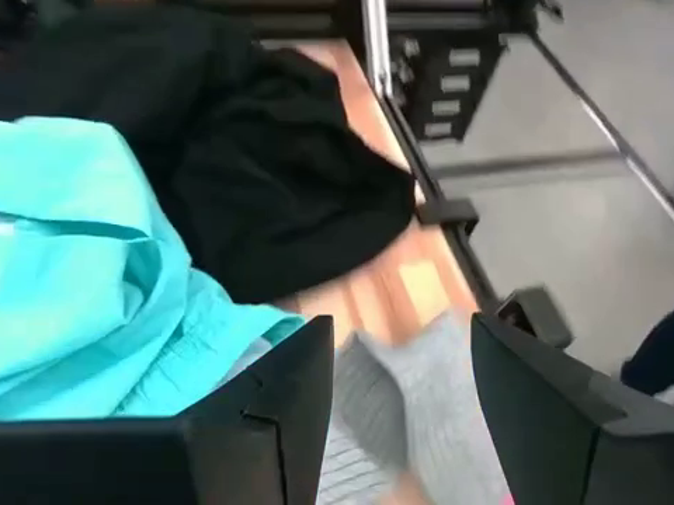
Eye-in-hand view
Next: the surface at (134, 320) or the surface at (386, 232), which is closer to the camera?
the surface at (134, 320)

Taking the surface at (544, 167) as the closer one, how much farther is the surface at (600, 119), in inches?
11.1 inches

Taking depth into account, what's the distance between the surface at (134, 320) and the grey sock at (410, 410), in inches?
6.6 inches

